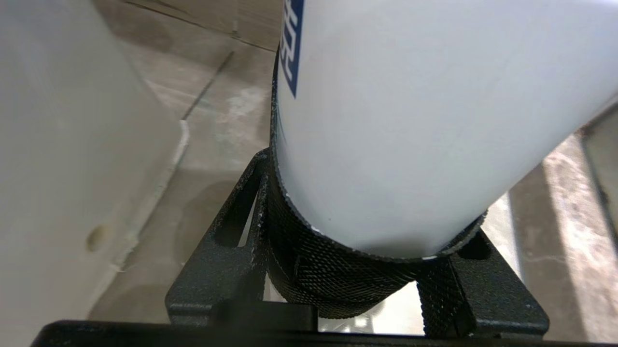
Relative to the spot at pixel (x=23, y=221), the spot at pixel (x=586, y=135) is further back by 6.5 inches.
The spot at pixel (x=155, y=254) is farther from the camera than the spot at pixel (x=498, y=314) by 5.5 inches.
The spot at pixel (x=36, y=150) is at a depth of 5.2 inches.
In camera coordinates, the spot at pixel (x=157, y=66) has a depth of 13.0 inches.
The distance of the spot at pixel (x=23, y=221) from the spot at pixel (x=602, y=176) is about 16.5 inches.
